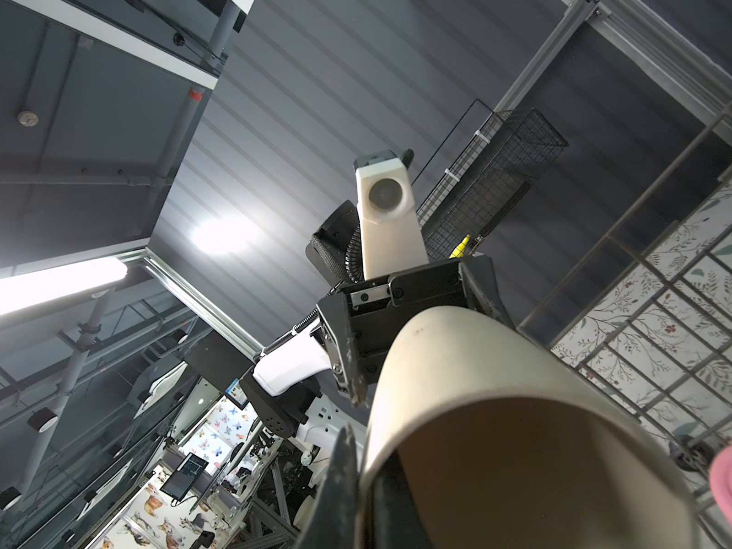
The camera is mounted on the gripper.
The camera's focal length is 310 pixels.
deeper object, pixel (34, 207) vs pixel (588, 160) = pixel (34, 207)
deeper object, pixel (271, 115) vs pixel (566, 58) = pixel (271, 115)
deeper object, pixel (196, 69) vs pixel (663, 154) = pixel (196, 69)
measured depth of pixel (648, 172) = 60.5 cm
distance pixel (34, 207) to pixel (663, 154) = 362.3 cm
